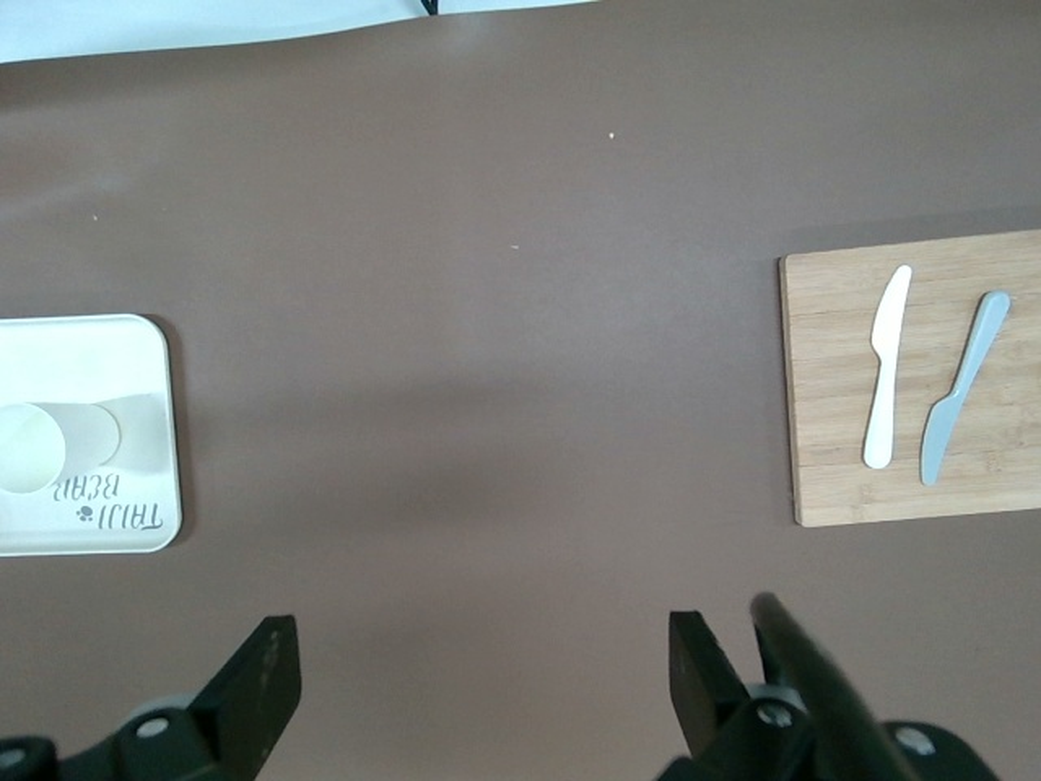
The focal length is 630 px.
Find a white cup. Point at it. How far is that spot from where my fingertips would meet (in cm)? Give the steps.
Where the fingertips would meet: at (482, 622), depth ≈ 16.4 cm
White cup: at (52, 443), depth ≈ 50.7 cm
Ahead = object depth - fingertip depth = 50.7 - 16.4 = 34.3 cm
Right of the fingertips ≈ -37.3 cm
Down from the fingertips ≈ -1.9 cm
Total distance = √(ahead² + right² + down²) = √(34.3² + (-37.3)² + (-1.9)²) = 50.7 cm
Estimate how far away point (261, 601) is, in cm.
59.1
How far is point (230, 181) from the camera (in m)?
0.560
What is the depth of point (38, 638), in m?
0.603
